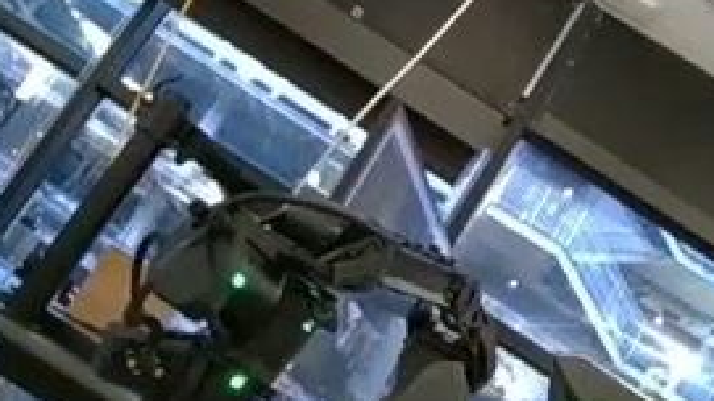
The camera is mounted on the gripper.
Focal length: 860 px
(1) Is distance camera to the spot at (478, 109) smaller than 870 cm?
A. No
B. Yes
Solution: B
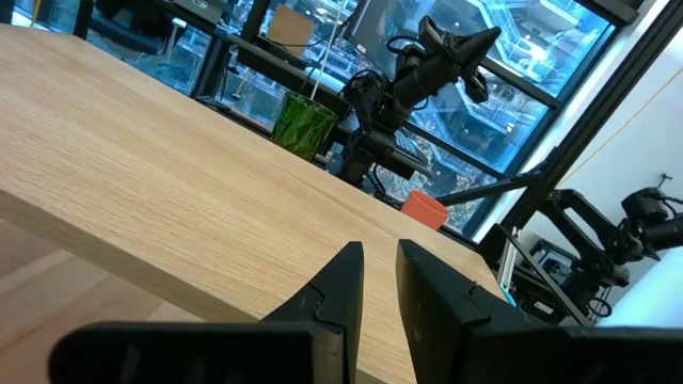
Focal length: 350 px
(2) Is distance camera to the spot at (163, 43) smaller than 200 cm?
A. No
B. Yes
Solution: A
